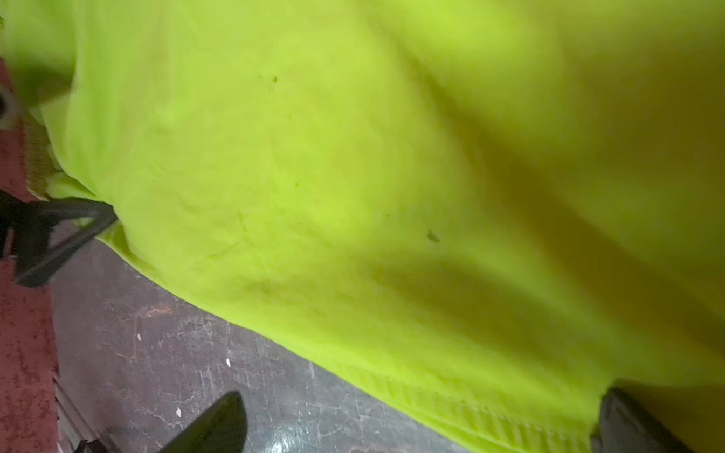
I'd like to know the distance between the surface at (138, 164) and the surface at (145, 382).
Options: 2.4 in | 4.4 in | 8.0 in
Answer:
8.0 in
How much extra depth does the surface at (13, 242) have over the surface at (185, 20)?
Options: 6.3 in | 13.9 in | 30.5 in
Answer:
6.3 in
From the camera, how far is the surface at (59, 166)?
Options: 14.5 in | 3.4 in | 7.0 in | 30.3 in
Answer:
14.5 in
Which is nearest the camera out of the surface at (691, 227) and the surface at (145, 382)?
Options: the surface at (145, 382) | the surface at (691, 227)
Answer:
the surface at (691, 227)
